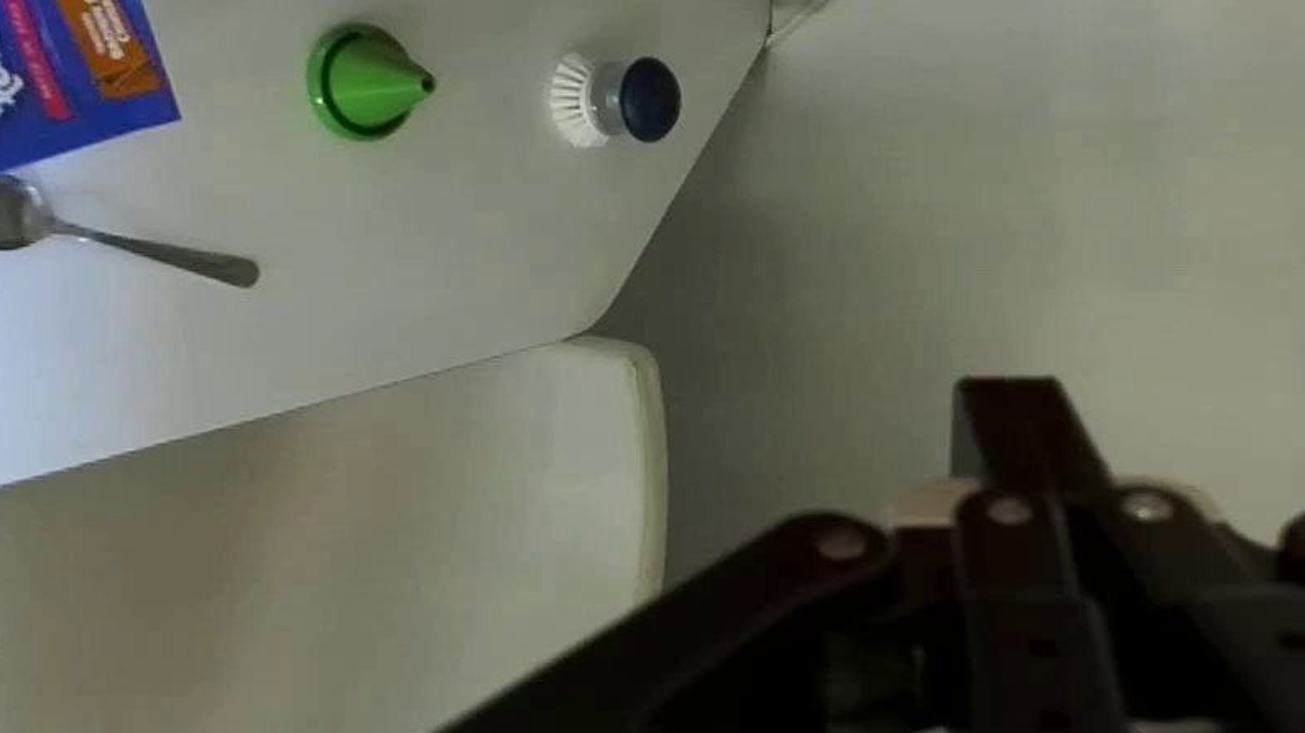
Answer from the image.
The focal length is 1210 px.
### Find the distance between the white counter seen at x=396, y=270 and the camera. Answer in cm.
Its depth is about 78.4 centimetres.

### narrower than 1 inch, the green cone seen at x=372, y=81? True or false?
False.

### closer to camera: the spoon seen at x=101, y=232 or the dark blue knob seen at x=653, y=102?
Looks like the spoon.

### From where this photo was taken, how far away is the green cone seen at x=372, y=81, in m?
0.710 metres, roughly.

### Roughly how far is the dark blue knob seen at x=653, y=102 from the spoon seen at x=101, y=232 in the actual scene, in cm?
Somewhere around 35.8 centimetres.

